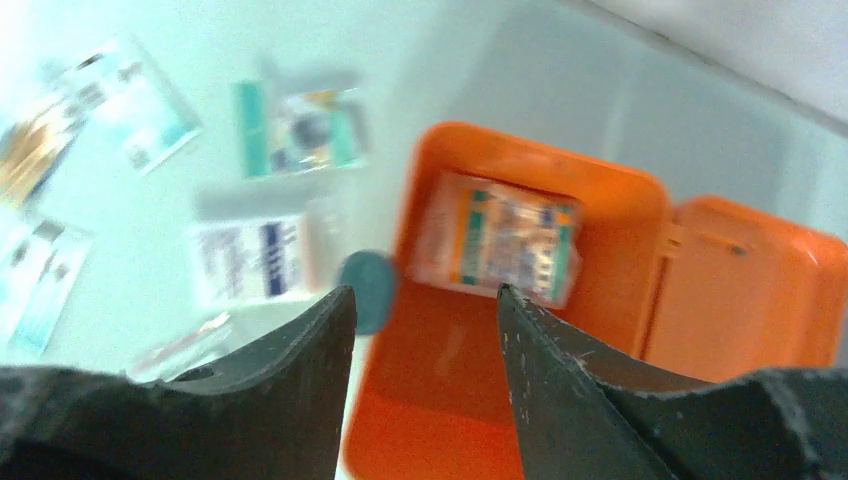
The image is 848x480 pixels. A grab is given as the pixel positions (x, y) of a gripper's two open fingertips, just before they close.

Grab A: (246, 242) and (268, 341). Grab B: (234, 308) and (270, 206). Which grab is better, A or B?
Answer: B

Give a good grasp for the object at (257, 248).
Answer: [[258, 206], [268, 311]]

